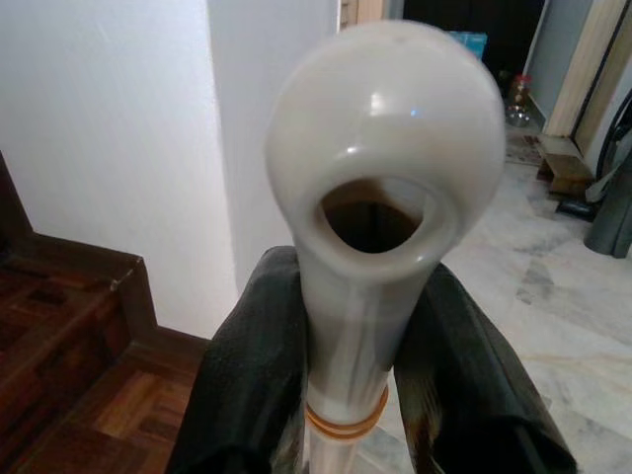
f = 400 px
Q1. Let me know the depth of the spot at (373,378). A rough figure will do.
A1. About 9 centimeters.

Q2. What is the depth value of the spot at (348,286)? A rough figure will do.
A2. About 6 centimeters.

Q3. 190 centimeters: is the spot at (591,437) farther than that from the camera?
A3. No.

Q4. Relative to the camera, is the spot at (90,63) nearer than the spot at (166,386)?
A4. Yes.

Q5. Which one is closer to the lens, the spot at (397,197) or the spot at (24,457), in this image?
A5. The spot at (397,197).

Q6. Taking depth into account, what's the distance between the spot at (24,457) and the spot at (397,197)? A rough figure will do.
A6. About 72 centimeters.

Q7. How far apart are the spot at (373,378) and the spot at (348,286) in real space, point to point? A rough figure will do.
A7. About 3 centimeters.

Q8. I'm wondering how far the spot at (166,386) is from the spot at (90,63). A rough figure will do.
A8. About 51 centimeters.

